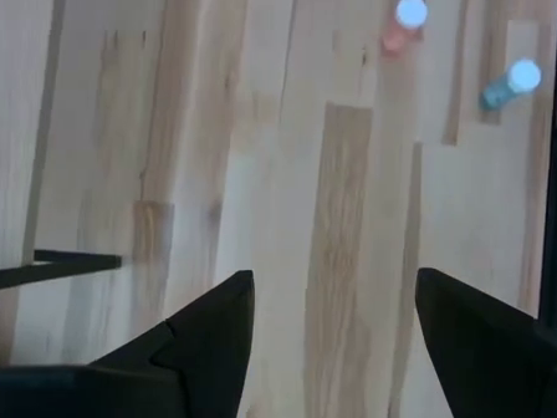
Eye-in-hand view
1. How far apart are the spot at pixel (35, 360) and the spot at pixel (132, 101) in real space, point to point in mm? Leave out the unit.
257
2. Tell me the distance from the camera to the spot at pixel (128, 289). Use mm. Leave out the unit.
382
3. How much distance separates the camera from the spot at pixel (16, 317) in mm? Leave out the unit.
378
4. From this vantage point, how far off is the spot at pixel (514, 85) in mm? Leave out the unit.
341
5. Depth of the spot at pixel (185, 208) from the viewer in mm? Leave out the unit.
388
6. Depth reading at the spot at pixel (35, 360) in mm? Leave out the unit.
376
